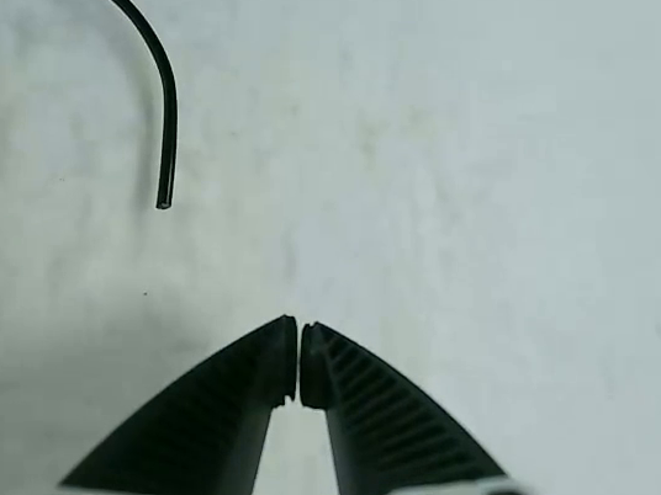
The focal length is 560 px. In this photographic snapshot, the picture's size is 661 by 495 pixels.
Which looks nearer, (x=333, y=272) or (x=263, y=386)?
(x=263, y=386)

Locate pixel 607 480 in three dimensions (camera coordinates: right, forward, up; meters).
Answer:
(0.091, 0.188, -0.077)

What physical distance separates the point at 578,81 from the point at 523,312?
10.8cm

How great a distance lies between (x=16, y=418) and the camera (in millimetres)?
160

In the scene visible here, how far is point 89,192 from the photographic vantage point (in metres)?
0.186

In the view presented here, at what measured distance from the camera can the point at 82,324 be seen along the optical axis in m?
0.172

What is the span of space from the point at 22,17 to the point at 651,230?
251 millimetres

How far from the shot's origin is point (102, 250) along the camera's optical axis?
0.591ft

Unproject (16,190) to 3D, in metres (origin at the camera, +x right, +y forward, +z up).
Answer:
(-0.103, 0.182, 0.019)

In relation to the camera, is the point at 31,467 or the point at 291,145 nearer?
the point at 31,467

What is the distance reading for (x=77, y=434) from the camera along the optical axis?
16.2 cm

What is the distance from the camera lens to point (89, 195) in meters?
0.185

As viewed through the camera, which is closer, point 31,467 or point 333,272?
point 31,467

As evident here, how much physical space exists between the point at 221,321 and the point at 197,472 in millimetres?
97

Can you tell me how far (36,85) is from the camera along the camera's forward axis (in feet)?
0.638

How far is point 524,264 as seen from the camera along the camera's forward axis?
20.9cm

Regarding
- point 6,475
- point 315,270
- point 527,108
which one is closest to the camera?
point 6,475

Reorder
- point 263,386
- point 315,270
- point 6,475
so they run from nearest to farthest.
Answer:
point 263,386, point 6,475, point 315,270

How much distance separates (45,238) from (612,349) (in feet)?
0.651

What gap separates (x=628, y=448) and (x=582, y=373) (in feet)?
0.092

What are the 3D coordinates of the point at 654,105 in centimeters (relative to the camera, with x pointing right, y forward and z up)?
(13.9, 24.6, 6.1)

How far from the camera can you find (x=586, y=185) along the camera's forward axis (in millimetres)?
227

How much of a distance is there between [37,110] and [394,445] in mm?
170
